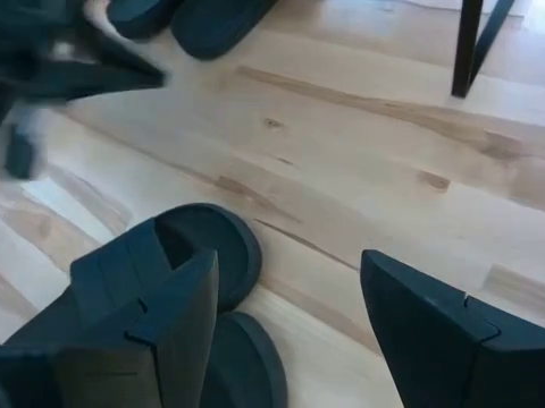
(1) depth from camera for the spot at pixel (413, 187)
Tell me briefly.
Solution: From the lens, the spot at pixel (413, 187) is about 27.1 cm away.
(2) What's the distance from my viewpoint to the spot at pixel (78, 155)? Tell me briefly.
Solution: From where the picture was taken, the spot at pixel (78, 155) is about 40.6 cm away.
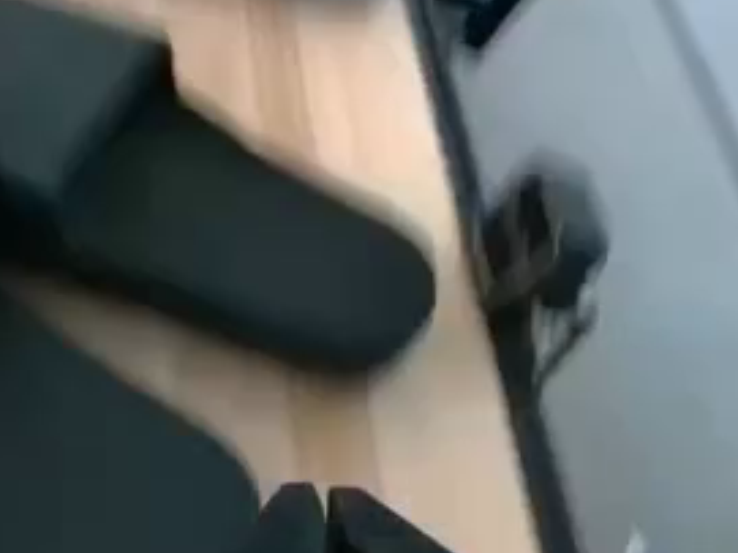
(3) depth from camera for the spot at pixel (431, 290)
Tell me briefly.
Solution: From the lens, the spot at pixel (431, 290) is about 35.1 cm away.
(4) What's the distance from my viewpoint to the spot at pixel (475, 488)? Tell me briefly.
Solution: From where the picture was taken, the spot at pixel (475, 488) is about 35.4 cm away.
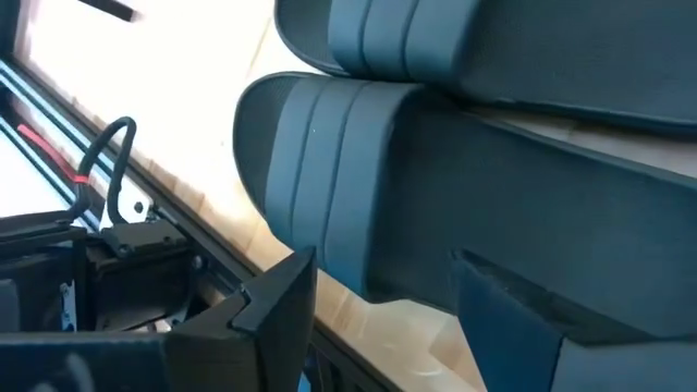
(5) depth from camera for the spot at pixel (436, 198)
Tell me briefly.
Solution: From the lens, the spot at pixel (436, 198) is about 15.7 cm away.
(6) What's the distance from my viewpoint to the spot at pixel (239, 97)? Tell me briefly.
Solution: From where the picture was taken, the spot at pixel (239, 97) is about 23.3 cm away.
